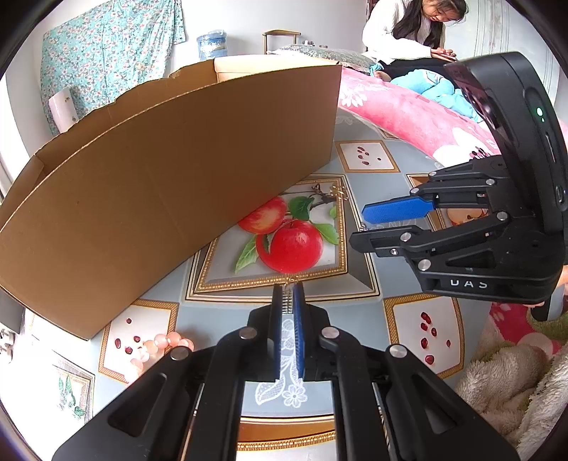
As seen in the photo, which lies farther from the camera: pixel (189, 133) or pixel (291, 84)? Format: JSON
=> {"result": "pixel (291, 84)"}
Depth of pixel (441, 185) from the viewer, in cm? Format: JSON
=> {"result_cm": 12}
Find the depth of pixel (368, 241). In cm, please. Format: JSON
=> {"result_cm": 14}
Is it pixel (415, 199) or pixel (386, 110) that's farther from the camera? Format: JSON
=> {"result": "pixel (386, 110)"}
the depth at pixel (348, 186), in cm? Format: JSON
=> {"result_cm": 20}
